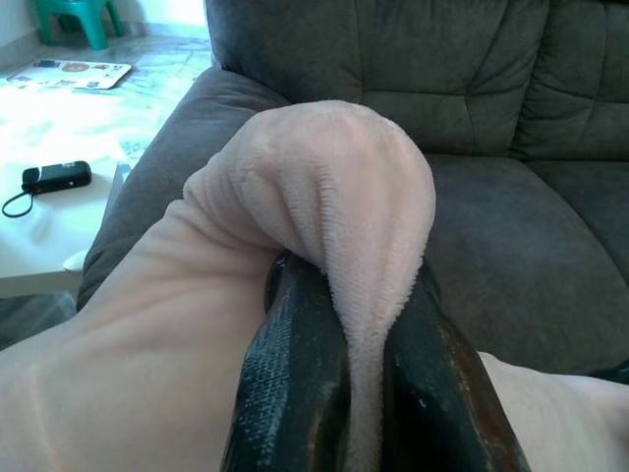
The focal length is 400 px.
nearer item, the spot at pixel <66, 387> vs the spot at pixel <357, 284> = spot at pixel <357, 284>
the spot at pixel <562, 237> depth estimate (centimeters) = 63.9
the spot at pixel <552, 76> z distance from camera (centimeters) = 85.4
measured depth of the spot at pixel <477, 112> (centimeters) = 85.4
